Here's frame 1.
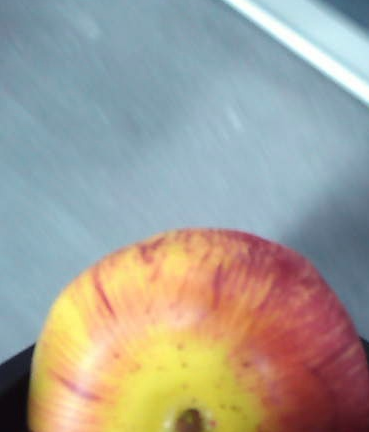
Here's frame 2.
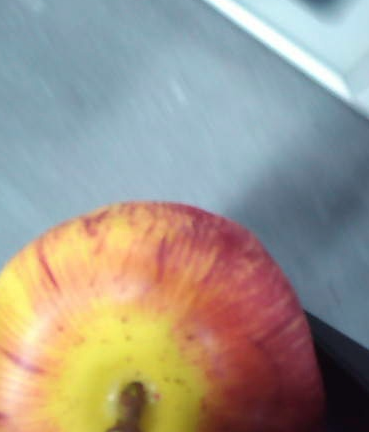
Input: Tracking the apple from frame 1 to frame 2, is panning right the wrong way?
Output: Yes.
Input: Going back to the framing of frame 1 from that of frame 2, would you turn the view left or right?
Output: Left.
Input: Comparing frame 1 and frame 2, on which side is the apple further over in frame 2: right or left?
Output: Left.
